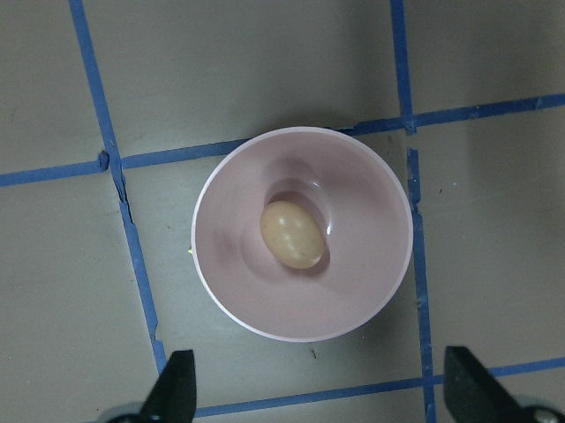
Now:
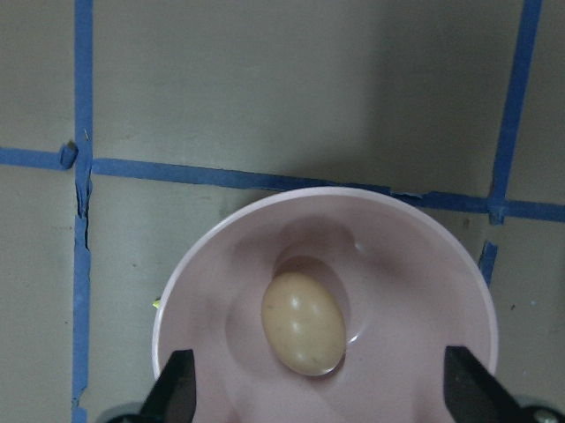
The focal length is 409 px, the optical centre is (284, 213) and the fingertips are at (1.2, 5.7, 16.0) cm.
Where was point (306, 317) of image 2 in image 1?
[291, 228]
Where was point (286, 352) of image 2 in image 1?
[285, 256]
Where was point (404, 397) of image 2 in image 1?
[373, 268]
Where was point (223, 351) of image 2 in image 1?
[244, 267]
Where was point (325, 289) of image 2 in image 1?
[299, 206]
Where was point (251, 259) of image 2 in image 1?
[246, 200]
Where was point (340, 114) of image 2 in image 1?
[280, 83]
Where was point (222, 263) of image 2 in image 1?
[226, 207]
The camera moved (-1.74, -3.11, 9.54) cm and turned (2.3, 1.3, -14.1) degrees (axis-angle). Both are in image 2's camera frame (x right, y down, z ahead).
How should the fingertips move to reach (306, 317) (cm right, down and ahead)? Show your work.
In image 1: (291, 228)
Lens distortion: small
With the camera's turn undone = (291, 228) rotated by (-2.3, -1.3, 14.1) degrees = (276, 244)
Disparity in y = 244 - 317 = -73 px
Pixels from centre = 244 - 213 = 31 px
Depth = (focal length · move down - pixels from centre · move ahead) / disparity = (409 · (-3.11) - 31 · 9.54) / (-73) = (-1271.99 - 295.74) / (-73) = -1567.73 / (-73) = 21.5 cm
Right of the camera = (x - centre x) · depth / focal length = (306 - 284) · 21.5 / 409 = 1.2 cm
Down from the camera = (y - centre y) · depth / focal length = (317 - 213) · 21.5 / 409 = 5.5 cm
Offset = (right, down, depth) - fingertips = (1.2, 5.5, 21.5) - (1.2, 5.7, 16.0) = (0.0, -0.2, 5.5) cm
If I closed now, would that point be between the fingertips? no
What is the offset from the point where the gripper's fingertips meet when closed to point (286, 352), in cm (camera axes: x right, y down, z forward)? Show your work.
In image 1: (285, 256)
Lens distortion: small
With the camera's turn undone = (285, 256) rotated by (-2.3, -1.3, 14.1) degrees = (263, 270)
Disparity in y = 270 - 352 = -82 px
Pixels from centre = 270 - 213 = 57 px
Depth = (focal length · move down - pixels from centre · move ahead) / disparity = (409 · (-3.11) - 57 · 9.54) / (-82) = (-1271.99 - 543.78) / (-82) = -1815.77 / (-82) = 22.1 cm
Right of the camera = (x - centre x) · depth / focal length = (286 - 284) · 22.1 / 409 = 0.1 cm
Down from the camera = (y - centre y) · depth / focal length = (352 - 213) · 22.1 / 409 = 7.5 cm
Offset = (right, down, depth) - fingertips = (0.1, 7.5, 22.1) - (1.2, 5.7, 16.0) = (-1.1, 1.8, 6.1) cm
If I closed now, would that point be between the fingertips? no
